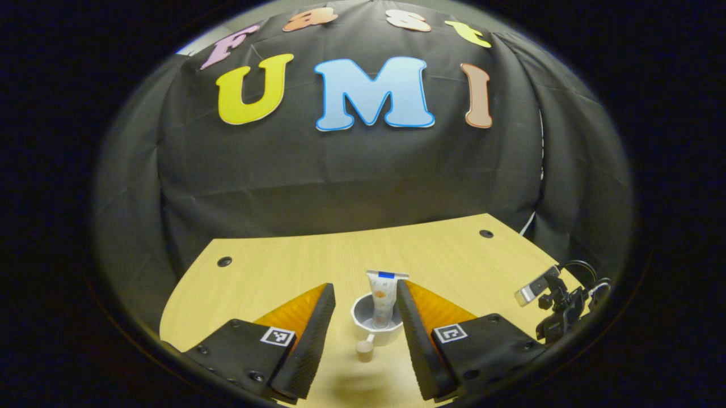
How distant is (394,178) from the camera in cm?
62.6

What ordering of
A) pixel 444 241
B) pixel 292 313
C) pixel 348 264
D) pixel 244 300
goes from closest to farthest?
pixel 292 313
pixel 244 300
pixel 348 264
pixel 444 241

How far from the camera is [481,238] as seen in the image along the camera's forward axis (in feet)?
1.802

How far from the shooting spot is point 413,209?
0.680m

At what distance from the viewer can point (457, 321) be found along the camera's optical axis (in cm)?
7.3

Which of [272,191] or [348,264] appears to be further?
[272,191]

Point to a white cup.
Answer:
(375, 326)

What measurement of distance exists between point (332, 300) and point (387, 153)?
0.558 meters

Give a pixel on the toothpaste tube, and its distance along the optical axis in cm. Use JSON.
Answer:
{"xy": [383, 297], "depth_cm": 20.8}

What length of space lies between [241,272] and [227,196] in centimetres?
37.6

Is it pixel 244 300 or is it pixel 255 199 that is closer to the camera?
pixel 244 300

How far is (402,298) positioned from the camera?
0.379 feet

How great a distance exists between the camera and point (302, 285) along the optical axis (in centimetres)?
39.7

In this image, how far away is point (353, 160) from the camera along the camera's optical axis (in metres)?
0.592

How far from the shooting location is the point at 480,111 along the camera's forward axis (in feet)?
1.716

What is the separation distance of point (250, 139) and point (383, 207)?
57.5 cm

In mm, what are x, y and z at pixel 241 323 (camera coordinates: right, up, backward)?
(-64, -69, -60)

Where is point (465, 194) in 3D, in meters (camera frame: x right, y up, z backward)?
(0.436, 0.067, -0.671)

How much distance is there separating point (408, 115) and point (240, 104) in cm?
61.9
